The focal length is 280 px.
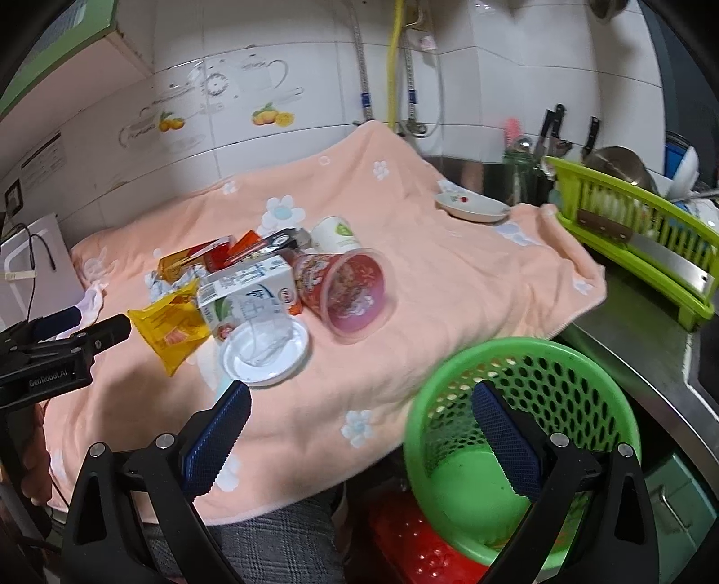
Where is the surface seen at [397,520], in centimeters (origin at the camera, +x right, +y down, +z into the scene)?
(6.1, 34.0, 33.7)

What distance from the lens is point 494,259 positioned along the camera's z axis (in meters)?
0.384

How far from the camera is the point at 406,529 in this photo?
32.3 cm

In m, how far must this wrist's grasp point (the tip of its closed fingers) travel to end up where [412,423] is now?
0.135

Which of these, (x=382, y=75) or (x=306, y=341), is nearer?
(x=306, y=341)

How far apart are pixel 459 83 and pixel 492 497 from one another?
37.92 inches

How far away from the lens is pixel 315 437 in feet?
0.791

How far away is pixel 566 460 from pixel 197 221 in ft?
2.220

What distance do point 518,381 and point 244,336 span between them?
1.147 ft

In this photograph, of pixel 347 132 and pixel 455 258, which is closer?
pixel 455 258

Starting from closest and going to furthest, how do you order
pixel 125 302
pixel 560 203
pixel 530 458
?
pixel 530 458, pixel 125 302, pixel 560 203

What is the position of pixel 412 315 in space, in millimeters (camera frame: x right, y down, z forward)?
(60, 11, 302)

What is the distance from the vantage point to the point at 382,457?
0.827ft

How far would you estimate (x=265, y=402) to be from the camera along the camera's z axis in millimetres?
224

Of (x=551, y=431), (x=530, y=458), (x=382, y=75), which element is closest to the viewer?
(x=530, y=458)

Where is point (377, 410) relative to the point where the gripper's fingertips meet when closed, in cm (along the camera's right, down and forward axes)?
(1.8, 7.1, 14.1)

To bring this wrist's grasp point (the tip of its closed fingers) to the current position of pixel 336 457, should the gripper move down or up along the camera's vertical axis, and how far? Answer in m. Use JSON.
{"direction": "down", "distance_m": 0.109}

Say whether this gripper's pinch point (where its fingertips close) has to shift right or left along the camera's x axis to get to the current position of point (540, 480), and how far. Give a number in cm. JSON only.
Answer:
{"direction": "right", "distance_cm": 5.0}

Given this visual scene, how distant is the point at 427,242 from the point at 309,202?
307 mm

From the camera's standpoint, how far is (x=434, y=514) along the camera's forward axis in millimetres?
158

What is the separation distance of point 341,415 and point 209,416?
19.1cm

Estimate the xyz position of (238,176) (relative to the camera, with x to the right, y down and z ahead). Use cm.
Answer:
(-27.6, -29.8, 54.5)

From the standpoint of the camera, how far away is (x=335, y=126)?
58.7 centimetres

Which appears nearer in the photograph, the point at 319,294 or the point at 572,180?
the point at 319,294

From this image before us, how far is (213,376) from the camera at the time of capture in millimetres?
250

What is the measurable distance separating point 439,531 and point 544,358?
248 millimetres

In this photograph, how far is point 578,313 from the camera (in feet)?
0.902
